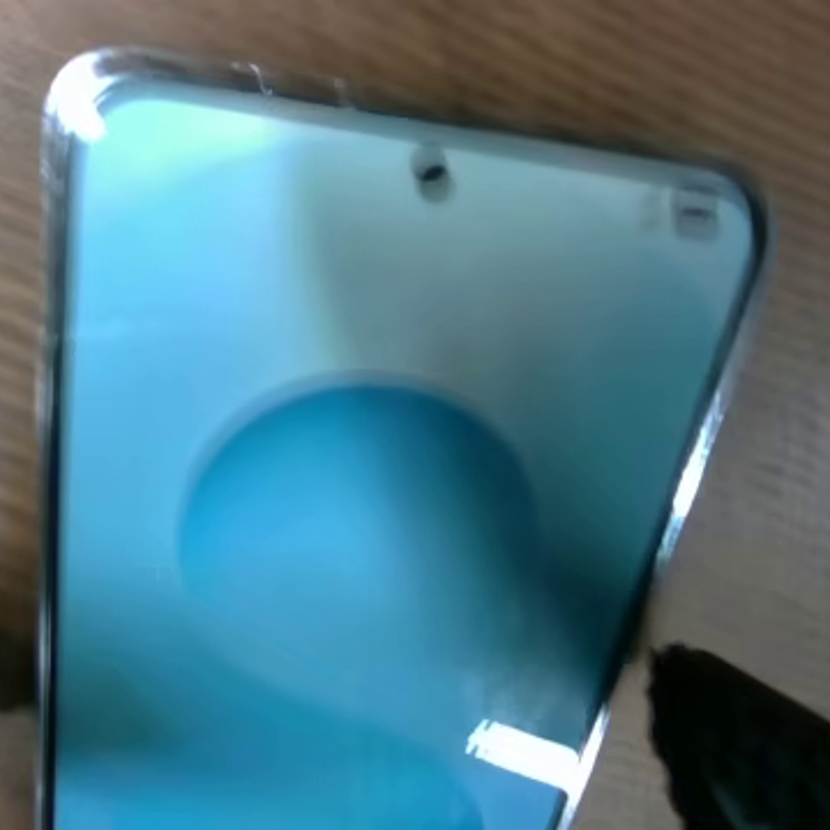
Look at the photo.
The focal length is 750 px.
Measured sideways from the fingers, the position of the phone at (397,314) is 0.7 cm to the right.
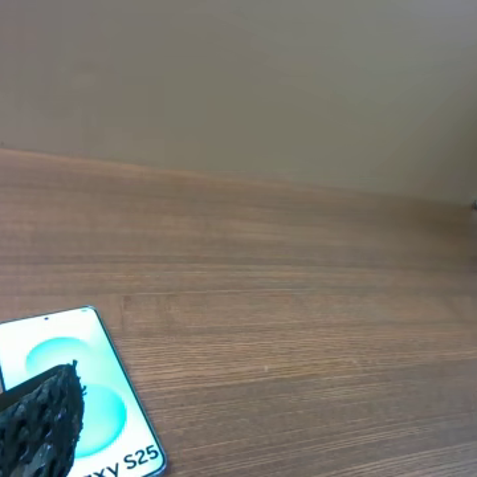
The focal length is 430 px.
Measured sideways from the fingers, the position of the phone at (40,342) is 16.9 cm to the left.
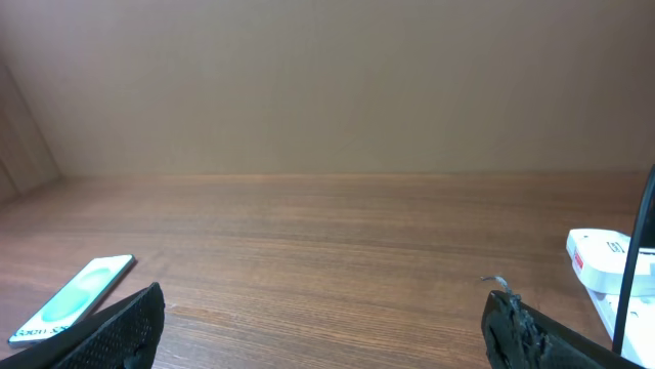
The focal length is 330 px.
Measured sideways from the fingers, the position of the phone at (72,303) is 30.8 cm to the left.
